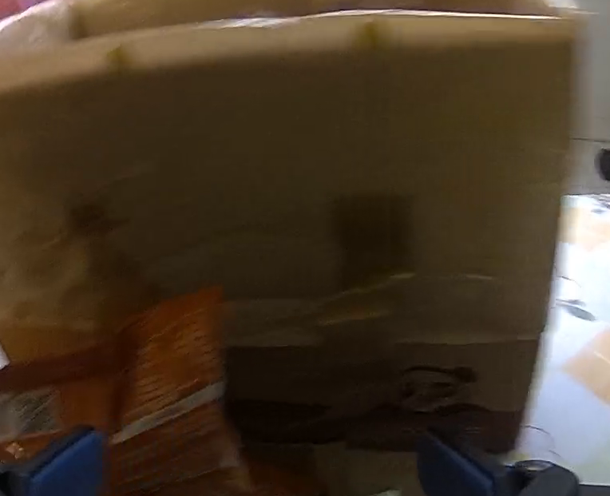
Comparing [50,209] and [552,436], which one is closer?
[50,209]

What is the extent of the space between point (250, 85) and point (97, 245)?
0.340 ft

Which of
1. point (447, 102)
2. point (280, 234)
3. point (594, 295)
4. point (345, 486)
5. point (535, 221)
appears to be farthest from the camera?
point (594, 295)

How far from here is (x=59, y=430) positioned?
7.36 inches

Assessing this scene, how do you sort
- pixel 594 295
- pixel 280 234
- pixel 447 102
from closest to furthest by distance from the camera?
pixel 447 102 → pixel 280 234 → pixel 594 295

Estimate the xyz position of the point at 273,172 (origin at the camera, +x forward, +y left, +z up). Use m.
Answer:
(0.212, 0.011, 0.027)

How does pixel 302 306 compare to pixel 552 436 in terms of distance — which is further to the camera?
pixel 552 436

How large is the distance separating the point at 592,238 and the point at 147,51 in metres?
0.374

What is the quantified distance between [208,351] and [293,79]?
3.64 inches

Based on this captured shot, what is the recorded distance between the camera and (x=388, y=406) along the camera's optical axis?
0.901ft

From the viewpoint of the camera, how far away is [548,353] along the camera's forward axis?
1.117 ft

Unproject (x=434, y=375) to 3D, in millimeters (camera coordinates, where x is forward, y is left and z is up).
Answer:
(258, -58, -56)

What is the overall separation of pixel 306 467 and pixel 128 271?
0.423 feet

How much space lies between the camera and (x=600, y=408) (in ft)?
0.984

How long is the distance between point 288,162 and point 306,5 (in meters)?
0.192

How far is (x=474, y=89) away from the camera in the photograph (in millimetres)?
181

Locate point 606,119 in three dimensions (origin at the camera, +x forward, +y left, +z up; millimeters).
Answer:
(1560, -883, 383)

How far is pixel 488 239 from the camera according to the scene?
0.700 feet

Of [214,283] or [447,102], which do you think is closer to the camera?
[447,102]

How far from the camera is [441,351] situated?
0.816 ft

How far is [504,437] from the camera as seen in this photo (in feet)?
0.916

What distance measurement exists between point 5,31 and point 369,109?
0.249 meters

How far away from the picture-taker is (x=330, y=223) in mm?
221
